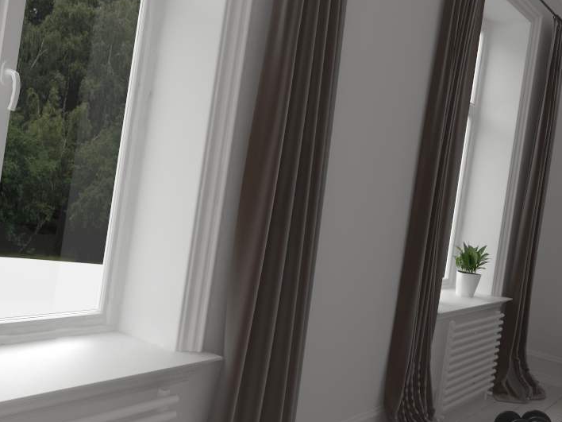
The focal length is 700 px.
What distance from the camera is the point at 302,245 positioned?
2.49 metres

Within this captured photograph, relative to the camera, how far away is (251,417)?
95.4 inches

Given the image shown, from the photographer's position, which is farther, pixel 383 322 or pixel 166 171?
pixel 383 322

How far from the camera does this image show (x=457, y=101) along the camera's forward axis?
3.69 m

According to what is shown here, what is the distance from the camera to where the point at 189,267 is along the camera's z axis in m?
2.34

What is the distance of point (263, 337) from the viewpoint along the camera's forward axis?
242 cm

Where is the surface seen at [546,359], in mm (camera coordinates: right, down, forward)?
(2070, 1156, 5473)

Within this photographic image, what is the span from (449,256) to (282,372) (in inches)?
111

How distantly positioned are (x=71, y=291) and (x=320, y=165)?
0.95 m

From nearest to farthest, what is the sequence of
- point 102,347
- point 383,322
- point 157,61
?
1. point 102,347
2. point 157,61
3. point 383,322

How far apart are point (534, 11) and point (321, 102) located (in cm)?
293

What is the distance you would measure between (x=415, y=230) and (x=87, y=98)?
1.87m

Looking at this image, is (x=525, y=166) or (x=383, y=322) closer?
(x=383, y=322)

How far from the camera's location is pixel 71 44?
87.6 inches

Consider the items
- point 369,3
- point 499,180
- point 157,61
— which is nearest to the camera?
point 157,61

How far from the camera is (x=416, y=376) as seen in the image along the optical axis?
12.2ft

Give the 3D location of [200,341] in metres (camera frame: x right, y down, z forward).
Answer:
(-0.27, 0.43, 2.38)

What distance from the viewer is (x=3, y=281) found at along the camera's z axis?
7.10 ft

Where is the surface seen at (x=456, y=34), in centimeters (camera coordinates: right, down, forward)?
(90, -91, 356)

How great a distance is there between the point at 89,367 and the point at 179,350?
1.23 feet

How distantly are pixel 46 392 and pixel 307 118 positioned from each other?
4.06 ft

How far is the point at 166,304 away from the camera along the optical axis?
7.81ft

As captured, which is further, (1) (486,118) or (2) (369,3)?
(1) (486,118)
